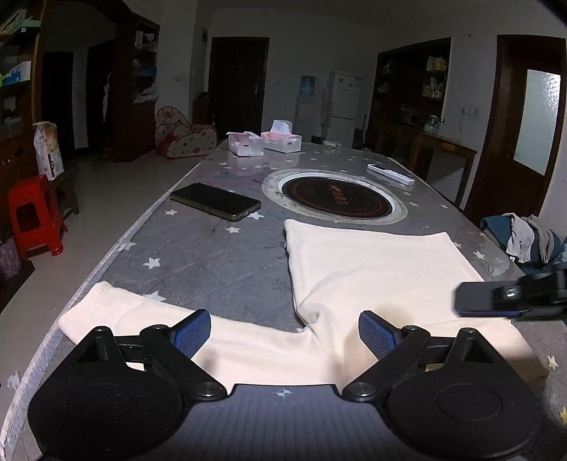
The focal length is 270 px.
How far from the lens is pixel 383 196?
1.888 ft

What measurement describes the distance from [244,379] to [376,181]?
0.625 meters

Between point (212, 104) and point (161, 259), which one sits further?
point (212, 104)

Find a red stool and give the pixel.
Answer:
(32, 216)

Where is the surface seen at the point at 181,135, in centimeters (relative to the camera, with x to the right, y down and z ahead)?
(-144.5, -159.5, 324.8)

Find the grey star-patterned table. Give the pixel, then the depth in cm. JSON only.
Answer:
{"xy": [212, 259], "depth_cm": 30.4}

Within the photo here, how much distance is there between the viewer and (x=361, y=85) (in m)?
4.026

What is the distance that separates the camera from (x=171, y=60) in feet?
9.722

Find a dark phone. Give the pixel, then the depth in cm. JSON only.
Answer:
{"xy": [215, 200], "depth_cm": 42.7}

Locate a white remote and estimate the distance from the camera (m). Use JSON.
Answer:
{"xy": [389, 173], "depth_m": 0.709}

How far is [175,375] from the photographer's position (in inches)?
2.49

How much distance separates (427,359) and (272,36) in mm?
5166

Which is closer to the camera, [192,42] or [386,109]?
[192,42]

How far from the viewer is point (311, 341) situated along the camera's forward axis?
0.668 feet

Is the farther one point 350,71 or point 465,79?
point 350,71

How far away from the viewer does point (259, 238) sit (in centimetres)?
35.5

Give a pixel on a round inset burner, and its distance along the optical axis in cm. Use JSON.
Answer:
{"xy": [335, 197], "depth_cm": 52.9}

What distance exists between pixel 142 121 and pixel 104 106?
0.679m

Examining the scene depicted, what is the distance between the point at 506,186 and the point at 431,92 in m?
1.691

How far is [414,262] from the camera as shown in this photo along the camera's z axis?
1.074 feet

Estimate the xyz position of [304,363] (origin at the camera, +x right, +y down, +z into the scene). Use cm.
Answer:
(1.5, 8.7, 18.8)

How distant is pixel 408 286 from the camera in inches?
11.20
